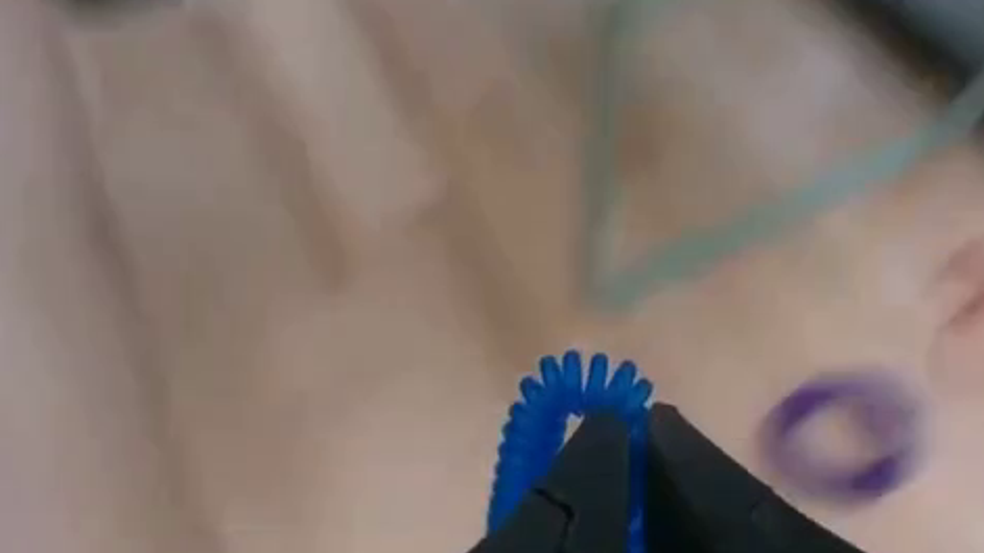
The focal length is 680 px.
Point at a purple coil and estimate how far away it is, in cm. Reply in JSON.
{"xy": [842, 435], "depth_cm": 25.2}
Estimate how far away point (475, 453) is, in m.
0.246
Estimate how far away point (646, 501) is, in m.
0.090
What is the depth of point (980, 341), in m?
0.275
